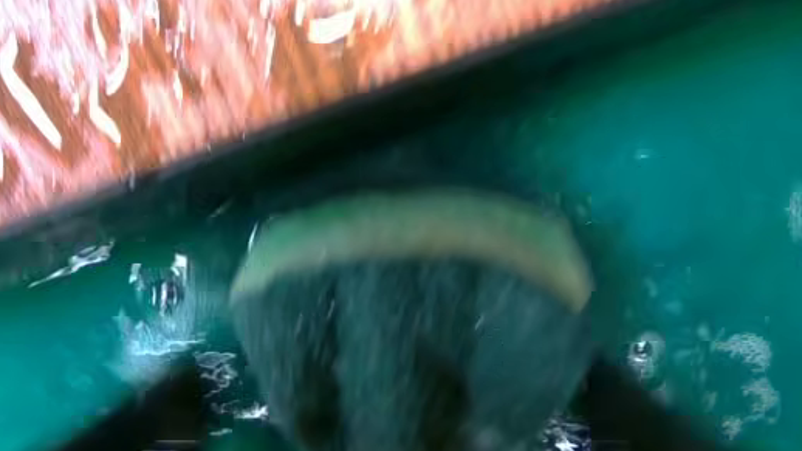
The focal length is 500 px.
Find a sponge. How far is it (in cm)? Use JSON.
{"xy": [409, 326], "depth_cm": 7.3}
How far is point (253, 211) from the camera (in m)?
0.088
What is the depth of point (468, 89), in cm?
8.8
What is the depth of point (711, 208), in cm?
9.2
